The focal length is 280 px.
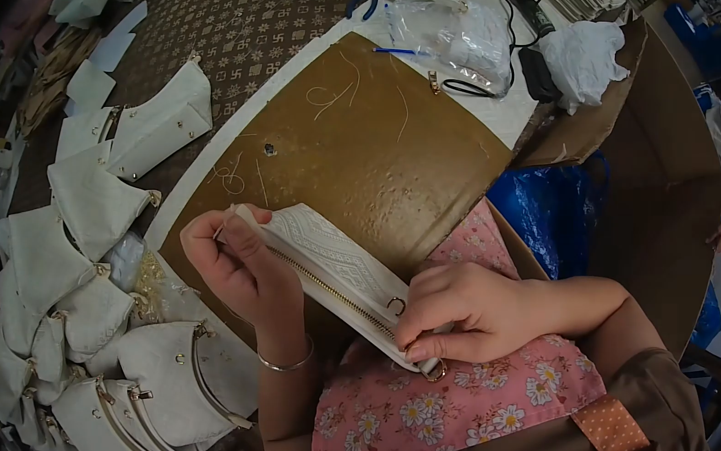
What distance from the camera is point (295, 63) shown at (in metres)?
0.383

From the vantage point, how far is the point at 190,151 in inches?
15.05

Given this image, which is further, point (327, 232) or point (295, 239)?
point (327, 232)

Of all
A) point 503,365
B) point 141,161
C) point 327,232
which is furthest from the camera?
point 141,161

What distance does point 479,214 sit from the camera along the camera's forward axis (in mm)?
474

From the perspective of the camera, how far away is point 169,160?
0.378 m

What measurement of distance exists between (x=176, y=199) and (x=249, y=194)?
0.448 ft

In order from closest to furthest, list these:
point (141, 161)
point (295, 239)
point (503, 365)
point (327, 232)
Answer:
1. point (503, 365)
2. point (295, 239)
3. point (327, 232)
4. point (141, 161)

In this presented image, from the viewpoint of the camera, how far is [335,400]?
0.226 m

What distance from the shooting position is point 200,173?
374 millimetres

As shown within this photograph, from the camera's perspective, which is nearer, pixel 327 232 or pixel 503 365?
pixel 503 365

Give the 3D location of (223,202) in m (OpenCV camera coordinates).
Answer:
(-0.195, -0.035, 0.369)

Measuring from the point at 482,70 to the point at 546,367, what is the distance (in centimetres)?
41.6

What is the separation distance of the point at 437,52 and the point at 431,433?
47.2cm

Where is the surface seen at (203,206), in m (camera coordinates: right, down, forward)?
(-0.231, -0.031, 0.369)

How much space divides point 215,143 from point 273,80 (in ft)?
0.429

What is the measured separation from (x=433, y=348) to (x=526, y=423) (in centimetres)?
8.9

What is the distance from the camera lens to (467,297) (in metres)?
0.171

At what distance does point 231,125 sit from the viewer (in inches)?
14.88

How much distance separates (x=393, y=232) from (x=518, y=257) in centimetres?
32.7

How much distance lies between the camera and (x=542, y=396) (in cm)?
13.3

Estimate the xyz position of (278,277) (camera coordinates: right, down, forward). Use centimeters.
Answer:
(-5.5, 3.4, 18.2)
